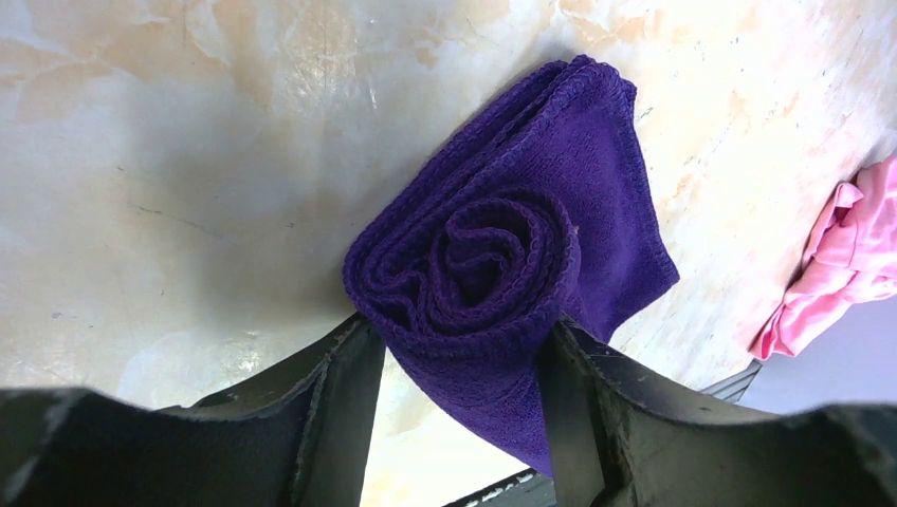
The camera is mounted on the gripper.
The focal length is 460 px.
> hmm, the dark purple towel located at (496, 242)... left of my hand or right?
Right.
